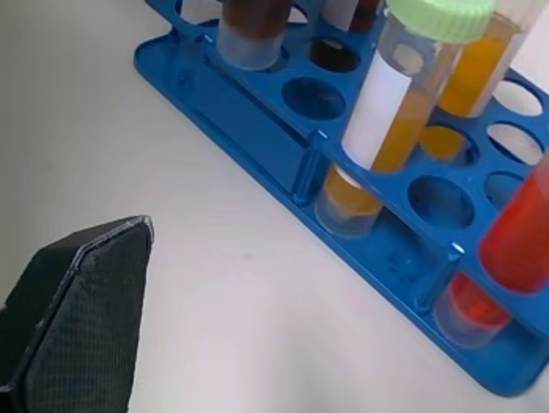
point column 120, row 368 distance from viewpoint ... 8.7 centimetres
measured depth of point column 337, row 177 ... 25.7 centimetres
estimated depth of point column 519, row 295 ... 21.7 centimetres
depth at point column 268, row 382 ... 21.8 centimetres
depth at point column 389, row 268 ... 26.1 centimetres
